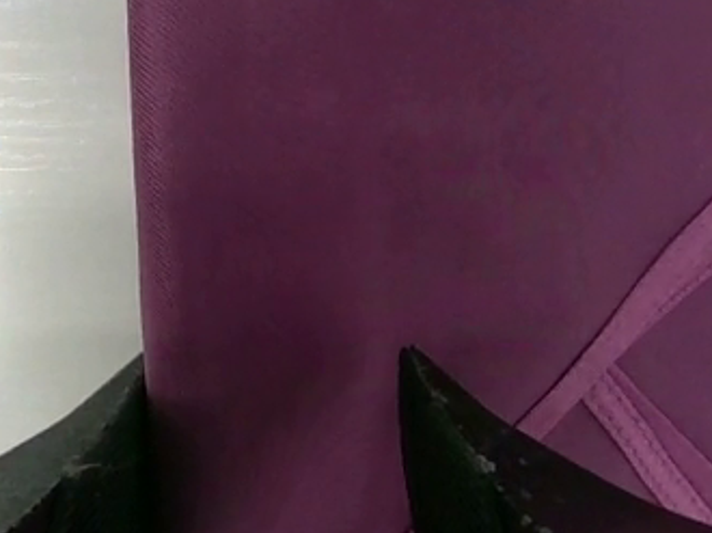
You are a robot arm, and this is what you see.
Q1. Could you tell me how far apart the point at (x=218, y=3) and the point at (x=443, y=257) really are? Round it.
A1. 0.06 metres

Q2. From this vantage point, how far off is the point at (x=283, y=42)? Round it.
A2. 0.13 metres

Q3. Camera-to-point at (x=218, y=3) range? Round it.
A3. 0.13 metres

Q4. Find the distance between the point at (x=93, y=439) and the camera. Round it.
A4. 0.10 metres

